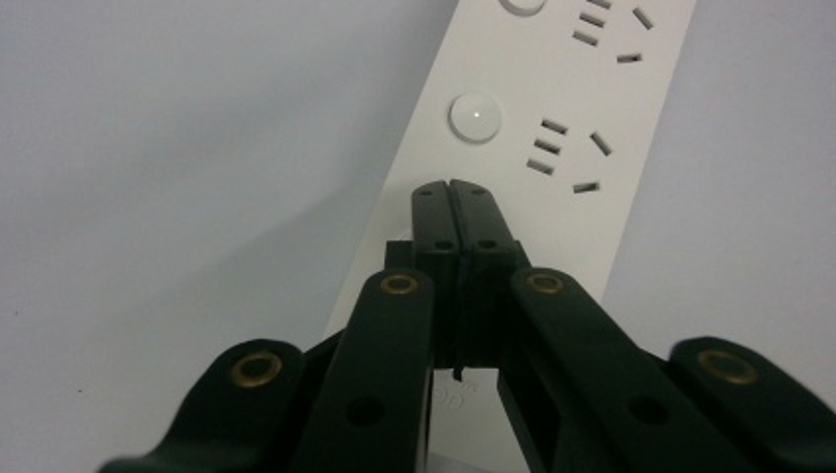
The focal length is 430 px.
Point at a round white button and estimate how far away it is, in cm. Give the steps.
Location: (474, 115)
Opposite edges: (448, 118), (499, 118)
Size in the image = 499 − 448 = 51 px
Actual size ≈ 1.5 cm
Depth = focal length × actual size / size in the image = 430 × 1.5 / 51 = 12.6 cm
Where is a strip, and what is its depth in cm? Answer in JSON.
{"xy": [553, 97], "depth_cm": 12.4}
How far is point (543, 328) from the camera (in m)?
0.065
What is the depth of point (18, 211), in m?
0.140
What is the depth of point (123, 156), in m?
0.144
